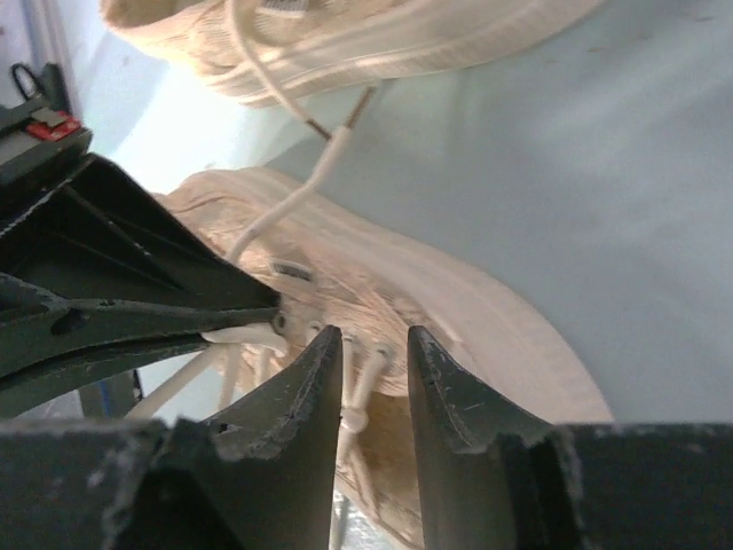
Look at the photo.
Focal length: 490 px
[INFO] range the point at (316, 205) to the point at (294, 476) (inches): 7.0
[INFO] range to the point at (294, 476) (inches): 2.7
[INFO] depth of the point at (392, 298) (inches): 6.8
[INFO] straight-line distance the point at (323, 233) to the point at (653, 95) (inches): 5.0
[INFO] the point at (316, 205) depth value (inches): 9.2
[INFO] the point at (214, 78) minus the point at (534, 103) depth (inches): 2.2
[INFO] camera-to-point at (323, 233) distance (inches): 8.0
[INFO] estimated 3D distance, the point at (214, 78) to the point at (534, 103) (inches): 5.8
